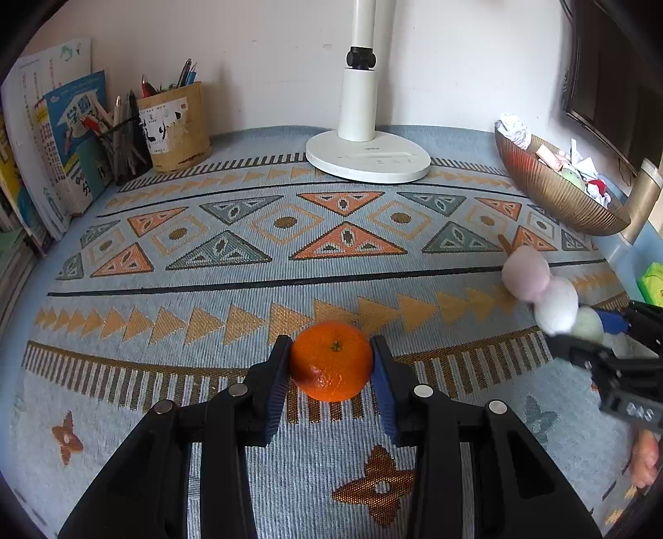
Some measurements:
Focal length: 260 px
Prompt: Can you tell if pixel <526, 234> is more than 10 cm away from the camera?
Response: yes

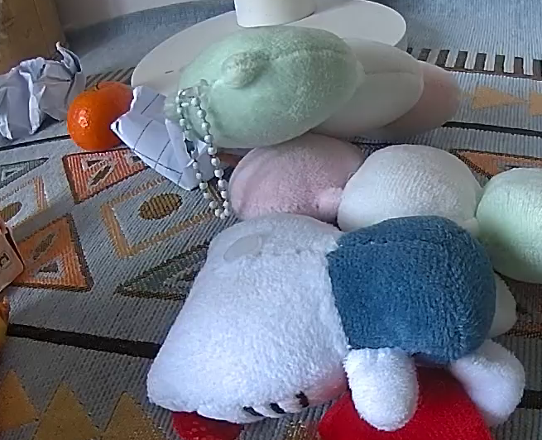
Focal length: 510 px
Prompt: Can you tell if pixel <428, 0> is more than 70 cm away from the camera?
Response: no

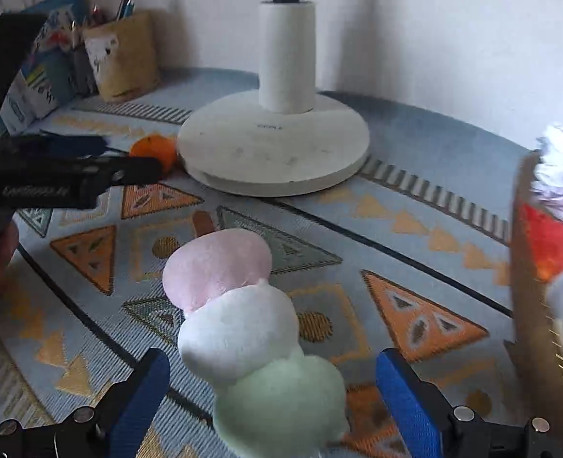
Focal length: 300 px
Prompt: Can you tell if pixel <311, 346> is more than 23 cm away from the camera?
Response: no

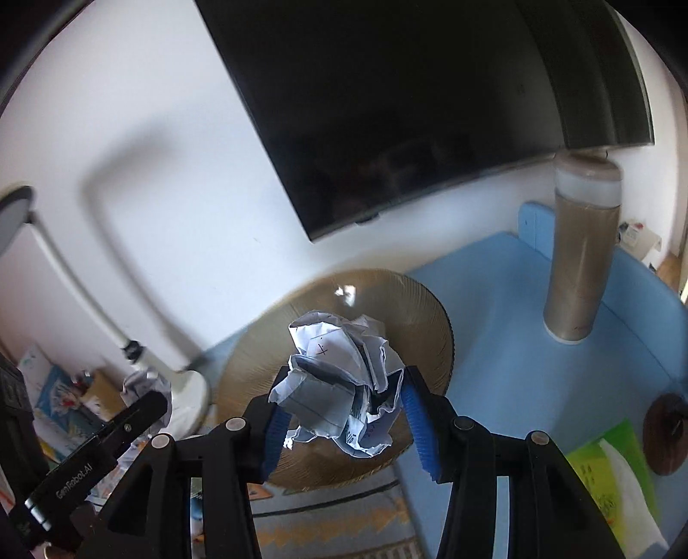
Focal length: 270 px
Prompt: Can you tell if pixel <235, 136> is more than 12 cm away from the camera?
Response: yes

